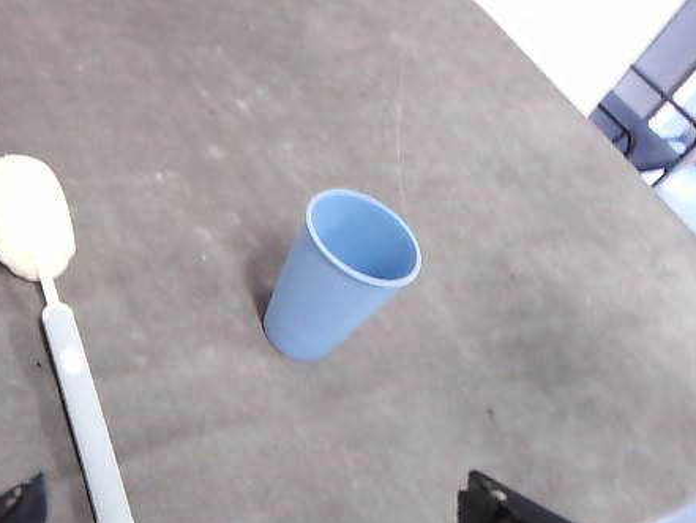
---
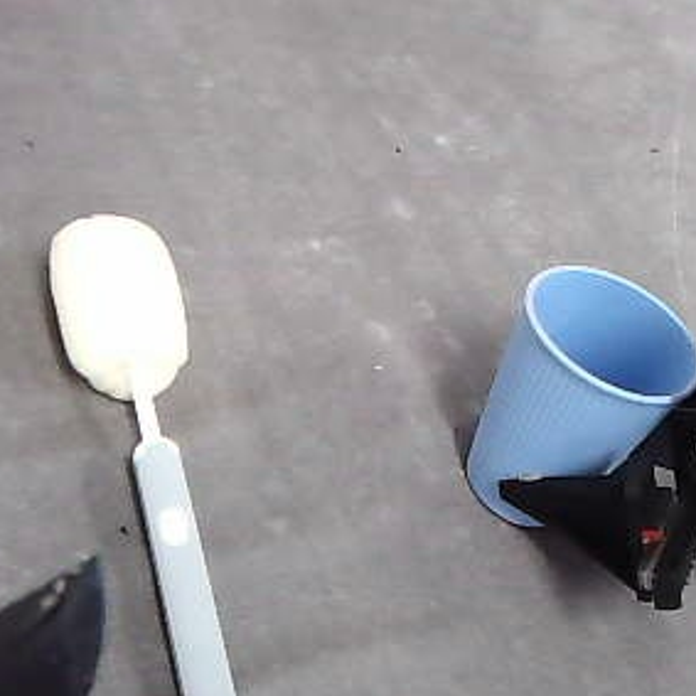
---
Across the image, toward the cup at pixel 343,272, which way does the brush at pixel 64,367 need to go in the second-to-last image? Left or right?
right
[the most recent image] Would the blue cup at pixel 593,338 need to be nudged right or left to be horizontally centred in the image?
left
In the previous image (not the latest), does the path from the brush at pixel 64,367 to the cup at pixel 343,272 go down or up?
up
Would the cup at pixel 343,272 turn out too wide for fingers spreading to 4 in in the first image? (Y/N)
N
